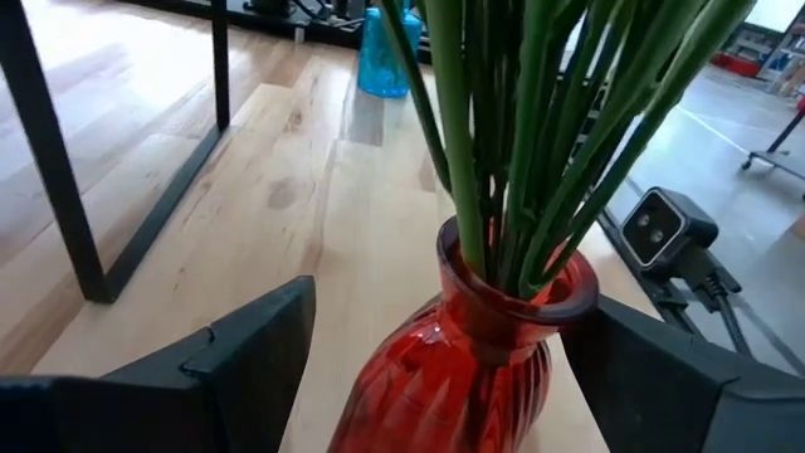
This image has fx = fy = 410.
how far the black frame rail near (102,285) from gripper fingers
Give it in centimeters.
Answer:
15.4 centimeters
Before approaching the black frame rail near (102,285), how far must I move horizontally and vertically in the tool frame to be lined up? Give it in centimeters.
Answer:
14.1 centimeters to the left; 2.6 centimeters down
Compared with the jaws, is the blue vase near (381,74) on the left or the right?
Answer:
left
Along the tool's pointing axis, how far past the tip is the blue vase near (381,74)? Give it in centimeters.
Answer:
39.6 centimeters
